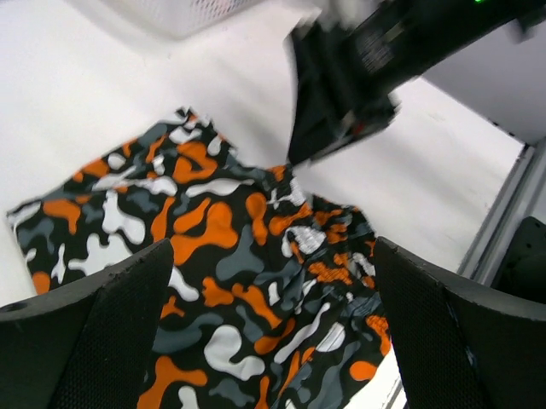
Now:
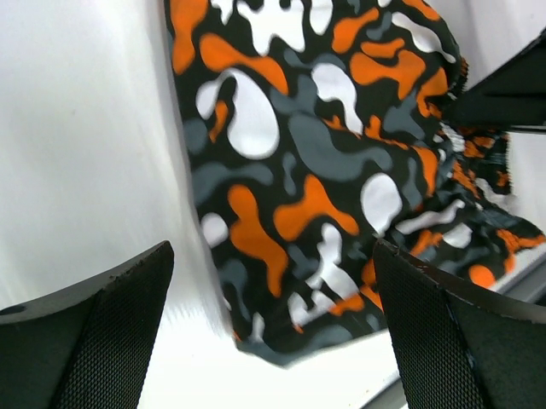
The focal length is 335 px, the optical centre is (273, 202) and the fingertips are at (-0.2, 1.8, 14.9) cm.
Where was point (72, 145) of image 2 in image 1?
out of view
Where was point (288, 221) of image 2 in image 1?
[148, 404]
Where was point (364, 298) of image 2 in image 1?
out of view
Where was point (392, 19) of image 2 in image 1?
[187, 195]
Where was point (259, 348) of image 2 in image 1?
out of view
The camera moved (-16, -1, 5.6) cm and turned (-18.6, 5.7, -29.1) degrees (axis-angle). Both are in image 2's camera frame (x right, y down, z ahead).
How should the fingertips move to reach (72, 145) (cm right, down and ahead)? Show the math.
Match in image 1: out of view, so can't triangulate
Depth ≈ 18.7 cm
Right of the camera = (x − centre x) × depth ÷ focal length = (72 − 273) × 18.7 ÷ 335 = -11.2 cm
Down from the camera = (y − centre y) × depth ÷ focal length = (145 − 202) × 18.7 ÷ 335 = -3.2 cm
From the fingertips = (right, down, depth) − fingertips = (-11.2, -3.2, 18.7) − (-0.2, 1.8, 14.9) = (-11.0, -5.0, 3.8) cm
If I closed now, would that point be between the fingertips? no
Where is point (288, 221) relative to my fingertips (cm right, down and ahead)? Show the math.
Match in image 1: (148, 404)
Lens distortion: small
With the camera's turn undone = (148, 404) rotated by (18.6, -5.7, 29.1) degrees = (70, 201)
Shift in x = 70 − 288 = -218 px
Pixels from centre = 70 − 273 = -203 px
Depth = (focal length × move right − pixels from centre × move ahead) ÷ shift = (335 × (-16) − (-203) × 5.6) ÷ (-218) = (-5360 − (-1136.8)) ÷ (-218) = -4223.2 ÷ (-218) = 19.4 cm
Right of the camera = (x − centre x) × depth ÷ focal length = (288 − 273) × 19.4 ÷ 335 = 0.9 cm
Down from the camera = (y − centre y) × depth ÷ focal length = (221 − 202) × 19.4 ÷ 335 = 1.1 cm
From the fingertips = (right, down, depth) − fingertips = (0.9, 1.1, 19.4) − (-0.2, 1.8, 14.9) = (1.1, -0.7, 4.5) cm
If I closed now, would that point be between the fingertips? no
